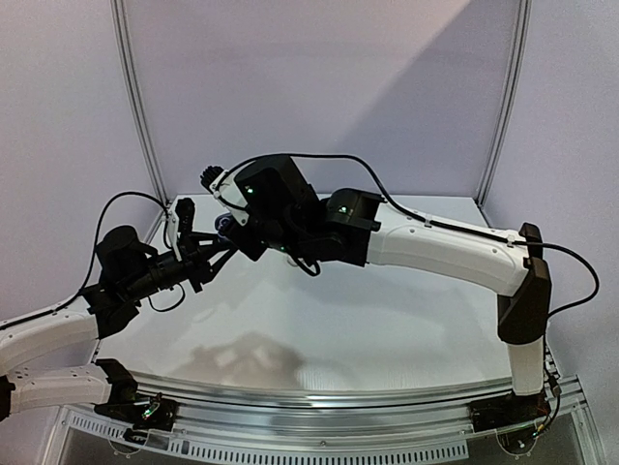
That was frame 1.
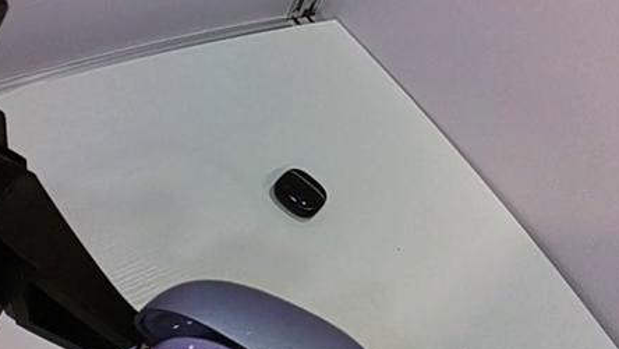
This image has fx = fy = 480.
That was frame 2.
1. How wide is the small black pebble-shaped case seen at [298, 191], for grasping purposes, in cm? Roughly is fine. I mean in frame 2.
About 5 centimeters
